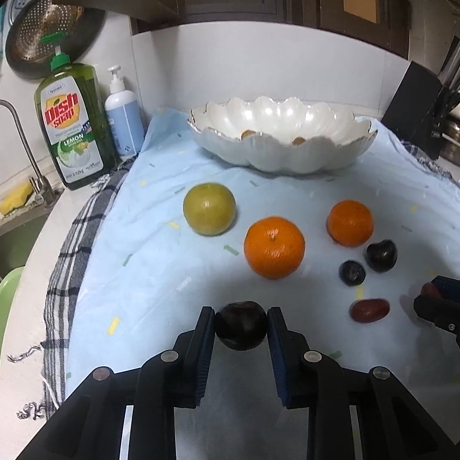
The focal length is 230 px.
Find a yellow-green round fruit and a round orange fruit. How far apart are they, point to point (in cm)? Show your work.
Yellow-green round fruit: pixel (209, 205), depth ≈ 18.7 cm
Round orange fruit: pixel (273, 244), depth ≈ 16.0 cm
Gap across the image ≈ 5.9 cm
Depth gap = 18.7 − 16.0 = 2.7 cm
Distance = √(gap across the image² + depth gap²) = √(5.9² + 2.7²) = 6.5 cm
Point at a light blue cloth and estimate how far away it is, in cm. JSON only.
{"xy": [152, 273], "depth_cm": 18.1}
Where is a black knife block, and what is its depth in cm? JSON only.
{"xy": [412, 116], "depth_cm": 34.4}
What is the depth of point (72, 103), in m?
0.219
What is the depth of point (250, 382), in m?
0.123
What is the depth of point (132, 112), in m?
0.304
